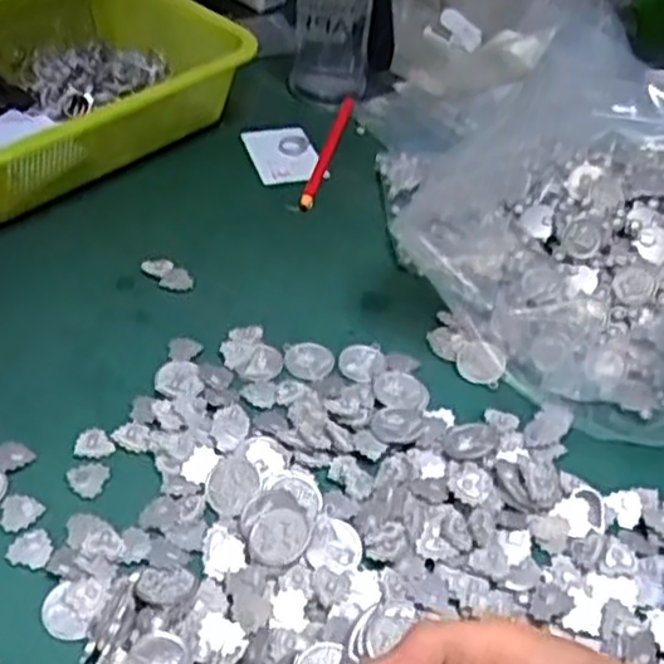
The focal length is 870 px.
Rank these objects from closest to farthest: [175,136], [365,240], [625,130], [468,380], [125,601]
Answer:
1. [125,601]
2. [625,130]
3. [468,380]
4. [365,240]
5. [175,136]

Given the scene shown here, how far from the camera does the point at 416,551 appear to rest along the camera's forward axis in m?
0.423

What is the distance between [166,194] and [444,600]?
1.227ft

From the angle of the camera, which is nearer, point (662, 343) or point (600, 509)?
point (600, 509)

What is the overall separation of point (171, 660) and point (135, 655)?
0.049ft

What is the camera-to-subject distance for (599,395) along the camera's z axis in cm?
50.3

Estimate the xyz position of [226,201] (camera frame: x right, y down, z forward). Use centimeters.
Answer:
(-7.8, -9.6, 64.0)

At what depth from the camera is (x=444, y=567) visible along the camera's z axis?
41.8 centimetres

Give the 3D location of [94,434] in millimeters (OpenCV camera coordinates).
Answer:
(-127, 55, 464)

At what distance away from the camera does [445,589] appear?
0.410 m

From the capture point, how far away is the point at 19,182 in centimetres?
57.9

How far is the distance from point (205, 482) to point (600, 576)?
0.200m

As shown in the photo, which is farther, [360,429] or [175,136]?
[175,136]

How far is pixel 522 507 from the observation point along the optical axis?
0.443 meters

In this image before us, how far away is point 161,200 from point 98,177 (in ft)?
0.171

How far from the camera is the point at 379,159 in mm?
698

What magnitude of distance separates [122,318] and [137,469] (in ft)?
0.414

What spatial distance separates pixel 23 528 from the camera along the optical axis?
419 millimetres

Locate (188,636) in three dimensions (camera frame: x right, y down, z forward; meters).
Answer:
(-0.063, 0.133, 0.380)

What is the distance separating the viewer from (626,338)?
1.708ft

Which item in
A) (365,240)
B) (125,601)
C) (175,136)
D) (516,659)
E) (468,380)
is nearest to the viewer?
(516,659)

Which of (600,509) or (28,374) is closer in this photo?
(600,509)

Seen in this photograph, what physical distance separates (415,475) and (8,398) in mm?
229
